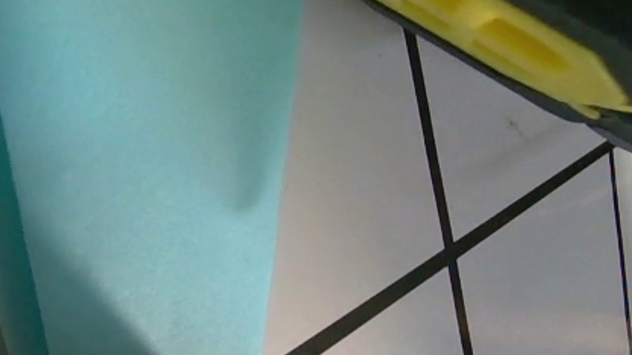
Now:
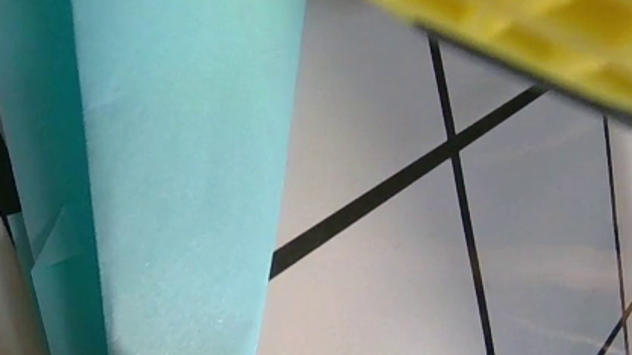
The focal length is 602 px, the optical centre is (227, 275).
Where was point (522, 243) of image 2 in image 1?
[524, 347]
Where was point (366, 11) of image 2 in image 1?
[360, 127]
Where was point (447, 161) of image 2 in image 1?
[444, 270]
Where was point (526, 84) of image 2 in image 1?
[531, 186]
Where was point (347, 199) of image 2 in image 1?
[334, 317]
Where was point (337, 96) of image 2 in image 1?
[326, 214]
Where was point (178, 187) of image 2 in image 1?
[148, 323]
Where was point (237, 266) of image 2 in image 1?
out of view
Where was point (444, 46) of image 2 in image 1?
[444, 155]
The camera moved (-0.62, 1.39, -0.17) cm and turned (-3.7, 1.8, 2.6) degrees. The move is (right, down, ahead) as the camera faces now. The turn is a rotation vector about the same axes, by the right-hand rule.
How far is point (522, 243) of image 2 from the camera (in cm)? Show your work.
Match in image 1: (524, 347)
Lens distortion: small
With the camera's turn undone = (524, 347) rotated by (3.7, -1.8, -2.6) degrees = (501, 294)
Shift in y = 294 - 243 = 51 px
Pixels from centre = 294 - 275 = 19 px
Depth = (focal length * move down - pixels from centre * move ahead) / shift = (602 * 1.39 - 19 * (-0.17)) / 51 = (836.78 - (-3.23)) / 51 = 840.01 / 51 = 16.5 cm
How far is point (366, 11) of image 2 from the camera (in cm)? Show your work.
Match in image 1: (360, 127)
Lens distortion: small
With the camera's turn undone = (360, 127) rotated by (3.7, -1.8, -2.6) degrees = (335, 81)
Shift in y = 81 - 11 = 70 px
Pixels from centre = 81 - 275 = -194 px
Depth = (focal length * move down - pixels from centre * move ahead) / shift = (602 * 1.39 - (-194) * (-0.17)) / 70 = (836.78 - 32.98) / 70 = 803.8 / 70 = 11.5 cm
